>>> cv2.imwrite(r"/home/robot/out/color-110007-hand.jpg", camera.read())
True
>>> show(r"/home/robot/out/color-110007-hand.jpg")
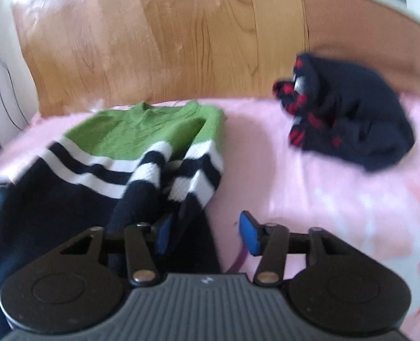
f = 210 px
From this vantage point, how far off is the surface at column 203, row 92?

Around 366 mm

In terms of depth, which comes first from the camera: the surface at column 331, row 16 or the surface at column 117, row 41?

The surface at column 331, row 16

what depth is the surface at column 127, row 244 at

Around 73 mm

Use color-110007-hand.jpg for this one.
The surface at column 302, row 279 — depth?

Around 54 mm

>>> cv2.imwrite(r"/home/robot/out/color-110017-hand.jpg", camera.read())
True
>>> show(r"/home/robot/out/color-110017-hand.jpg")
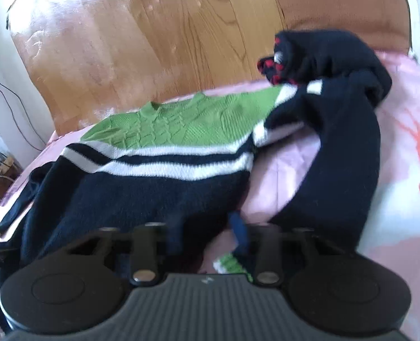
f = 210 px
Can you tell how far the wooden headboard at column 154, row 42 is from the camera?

Around 372 mm

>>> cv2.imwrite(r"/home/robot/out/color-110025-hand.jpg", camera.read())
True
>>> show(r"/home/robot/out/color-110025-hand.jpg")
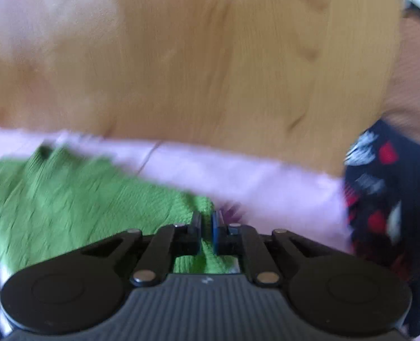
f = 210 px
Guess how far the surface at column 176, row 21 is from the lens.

Around 145 mm

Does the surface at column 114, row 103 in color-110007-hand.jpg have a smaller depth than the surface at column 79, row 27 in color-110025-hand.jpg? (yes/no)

No

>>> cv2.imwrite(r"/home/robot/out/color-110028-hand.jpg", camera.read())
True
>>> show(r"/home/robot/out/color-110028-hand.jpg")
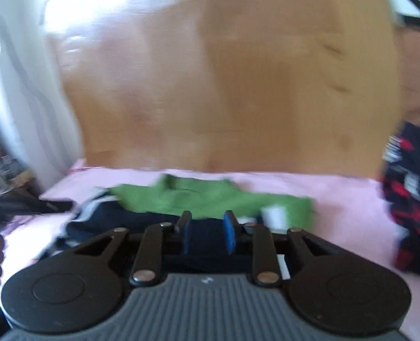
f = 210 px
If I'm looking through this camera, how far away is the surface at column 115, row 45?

Around 330 mm

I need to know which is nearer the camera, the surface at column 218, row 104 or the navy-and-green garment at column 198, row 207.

The navy-and-green garment at column 198, row 207

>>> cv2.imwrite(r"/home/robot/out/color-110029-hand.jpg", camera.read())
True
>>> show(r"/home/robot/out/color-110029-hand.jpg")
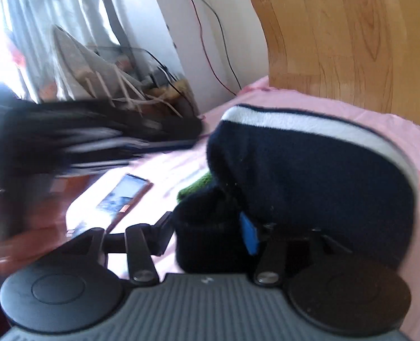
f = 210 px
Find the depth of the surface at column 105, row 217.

Around 362 mm

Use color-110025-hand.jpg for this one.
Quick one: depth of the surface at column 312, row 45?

Around 133 mm

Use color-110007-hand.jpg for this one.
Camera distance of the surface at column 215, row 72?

Around 334 mm

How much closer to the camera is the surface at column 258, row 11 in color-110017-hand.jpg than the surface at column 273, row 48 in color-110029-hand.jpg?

127 mm

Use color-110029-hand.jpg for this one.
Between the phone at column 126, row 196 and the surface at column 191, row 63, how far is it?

Around 450 mm

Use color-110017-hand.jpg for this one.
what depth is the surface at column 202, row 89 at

Around 424 mm

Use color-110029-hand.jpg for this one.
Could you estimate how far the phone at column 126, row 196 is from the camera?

Around 391 mm

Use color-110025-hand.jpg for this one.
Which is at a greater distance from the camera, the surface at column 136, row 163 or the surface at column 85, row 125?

The surface at column 85, row 125

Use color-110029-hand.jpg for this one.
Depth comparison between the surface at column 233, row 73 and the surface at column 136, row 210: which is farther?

The surface at column 233, row 73

